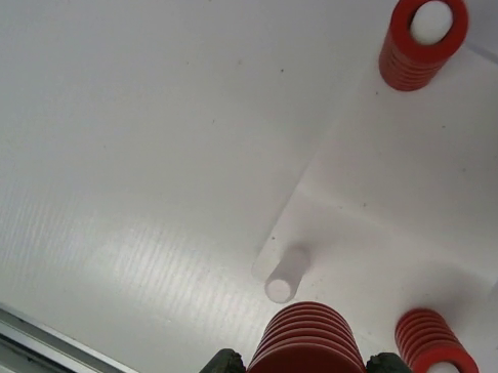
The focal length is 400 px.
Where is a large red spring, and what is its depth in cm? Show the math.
Location: (409, 64)
Opposite edges: (388, 29), (457, 50)
Size in the image = sqrt((457 - 388)**2 + (50 - 29)**2) = 72 px
Actual size ~ 2.8 cm
Depth = focal length * actual size / size in the image = 400 * 2.8 / 72 = 15.6 cm
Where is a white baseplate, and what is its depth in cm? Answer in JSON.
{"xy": [411, 207], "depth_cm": 21.6}
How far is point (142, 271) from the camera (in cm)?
24.8
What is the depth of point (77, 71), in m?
0.235
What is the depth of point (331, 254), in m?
0.223
